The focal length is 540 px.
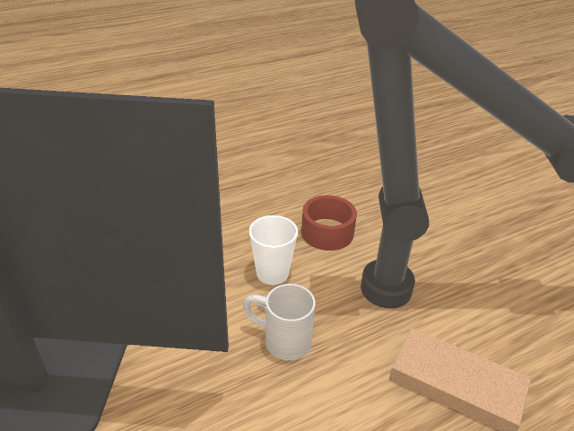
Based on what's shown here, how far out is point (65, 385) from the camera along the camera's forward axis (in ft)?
2.249

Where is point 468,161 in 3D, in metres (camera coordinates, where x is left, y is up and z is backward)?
(-0.383, 0.115, -1.141)

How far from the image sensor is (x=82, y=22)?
66.76 inches

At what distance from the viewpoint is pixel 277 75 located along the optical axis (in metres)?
1.438

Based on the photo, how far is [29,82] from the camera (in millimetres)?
1365

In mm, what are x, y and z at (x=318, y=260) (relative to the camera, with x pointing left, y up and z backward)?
(-53, -75, -891)

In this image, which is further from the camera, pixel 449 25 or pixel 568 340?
pixel 449 25

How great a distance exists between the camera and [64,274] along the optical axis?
57.6 cm

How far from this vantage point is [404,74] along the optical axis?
598 mm

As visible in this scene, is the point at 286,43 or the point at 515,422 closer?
the point at 515,422

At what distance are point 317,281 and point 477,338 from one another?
0.816 feet

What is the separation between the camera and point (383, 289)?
79.8 cm

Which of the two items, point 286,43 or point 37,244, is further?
point 286,43

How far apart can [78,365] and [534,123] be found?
2.116ft

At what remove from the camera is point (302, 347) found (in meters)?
0.729

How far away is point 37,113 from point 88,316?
260 mm

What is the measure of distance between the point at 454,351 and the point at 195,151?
0.463 metres

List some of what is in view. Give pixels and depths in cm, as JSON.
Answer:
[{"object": "mug", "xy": [282, 330], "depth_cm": 70.1}, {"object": "box", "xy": [462, 381], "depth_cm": 68.8}, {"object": "cup", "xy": [273, 257], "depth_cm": 79.7}]
